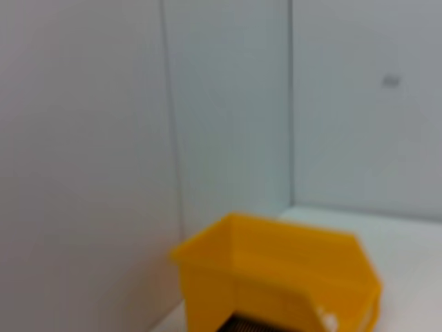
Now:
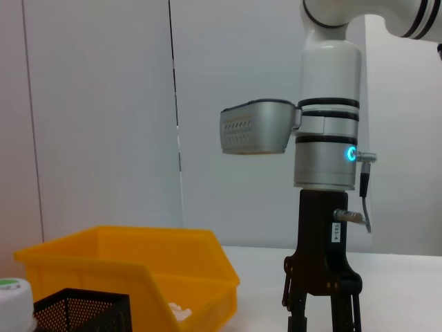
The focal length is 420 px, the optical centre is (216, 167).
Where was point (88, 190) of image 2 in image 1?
[213, 174]
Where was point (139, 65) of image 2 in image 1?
[255, 33]
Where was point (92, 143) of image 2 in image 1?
[216, 127]
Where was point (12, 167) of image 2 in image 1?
[155, 166]
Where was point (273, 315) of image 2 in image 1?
[411, 315]
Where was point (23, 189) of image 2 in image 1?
[164, 185]
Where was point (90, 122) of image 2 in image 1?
[213, 107]
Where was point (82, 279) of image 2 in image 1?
[237, 289]
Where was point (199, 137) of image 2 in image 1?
[311, 103]
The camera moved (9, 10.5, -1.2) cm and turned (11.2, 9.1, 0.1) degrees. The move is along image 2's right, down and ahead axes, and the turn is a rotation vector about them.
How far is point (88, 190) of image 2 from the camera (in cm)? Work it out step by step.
In image 1: (213, 174)
Lens distortion: small
With the camera's turn undone = (213, 174) rotated by (-11.2, -9.1, -0.1) degrees = (145, 258)
Shift in y = 258 - 190 = 68 px
Pixels from centre = 258 - 167 = 91 px
Depth = (focal length × move down - pixels from centre × move ahead) / shift = (420 × 10.5 - 91 × (-1.2)) / 68 = (4410 - (-109.2)) / 68 = 4519.2 / 68 = 66.5 cm
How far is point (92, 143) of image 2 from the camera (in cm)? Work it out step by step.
In image 1: (216, 127)
Lens distortion: small
With the camera's turn undone = (216, 127) rotated by (-11.2, -9.1, -0.1) degrees = (148, 210)
Shift in y = 210 - 143 = 67 px
Pixels from centre = 210 - 167 = 43 px
Depth = (focal length × move down - pixels from centre × move ahead) / shift = (420 × 10.5 - 43 × (-1.2)) / 67 = (4410 - (-51.6)) / 67 = 4461.6 / 67 = 66.6 cm
